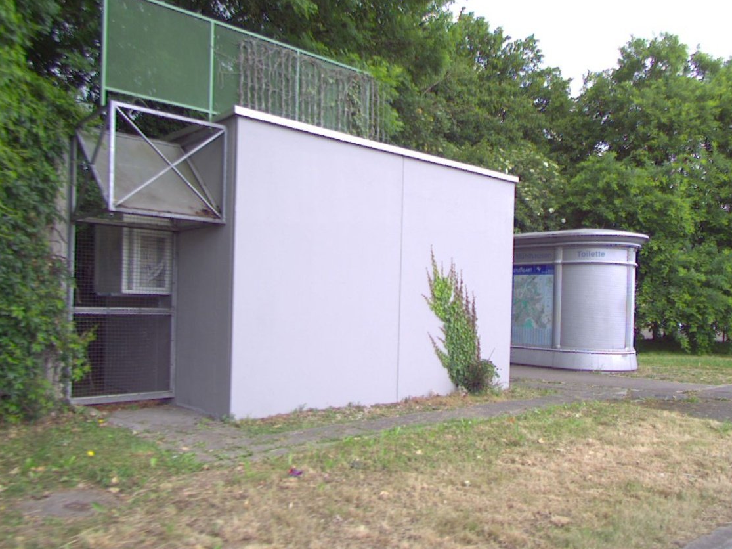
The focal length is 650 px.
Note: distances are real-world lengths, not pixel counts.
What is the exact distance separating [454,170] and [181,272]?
4.23 metres

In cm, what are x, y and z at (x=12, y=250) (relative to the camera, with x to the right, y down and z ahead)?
(-356, -23, 663)

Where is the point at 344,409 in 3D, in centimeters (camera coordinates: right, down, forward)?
(-27, 162, 804)

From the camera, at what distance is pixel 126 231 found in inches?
324

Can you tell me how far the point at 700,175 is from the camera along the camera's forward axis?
20.3m

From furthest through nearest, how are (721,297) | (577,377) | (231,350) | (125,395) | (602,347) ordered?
(721,297) → (602,347) → (577,377) → (125,395) → (231,350)

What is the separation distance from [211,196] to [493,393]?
4.96 m

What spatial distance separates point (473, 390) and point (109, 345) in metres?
5.73

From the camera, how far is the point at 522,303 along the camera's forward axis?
48.4 ft

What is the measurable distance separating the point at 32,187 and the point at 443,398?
5.75m

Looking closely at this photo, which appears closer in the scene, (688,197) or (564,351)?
(564,351)

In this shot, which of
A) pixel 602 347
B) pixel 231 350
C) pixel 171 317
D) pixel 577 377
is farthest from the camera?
pixel 602 347

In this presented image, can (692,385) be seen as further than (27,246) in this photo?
Yes

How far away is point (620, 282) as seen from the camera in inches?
535

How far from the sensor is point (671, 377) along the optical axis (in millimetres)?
11945

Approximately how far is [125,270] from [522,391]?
19.8ft

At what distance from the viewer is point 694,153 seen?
20.7m

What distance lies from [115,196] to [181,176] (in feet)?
4.21

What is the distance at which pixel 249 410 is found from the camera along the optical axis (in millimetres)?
7471

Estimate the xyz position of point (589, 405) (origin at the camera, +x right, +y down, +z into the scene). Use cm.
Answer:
(294, 166, 844)

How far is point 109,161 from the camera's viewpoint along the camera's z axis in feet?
24.3

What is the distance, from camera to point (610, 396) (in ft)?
32.0

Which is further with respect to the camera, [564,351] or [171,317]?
[564,351]
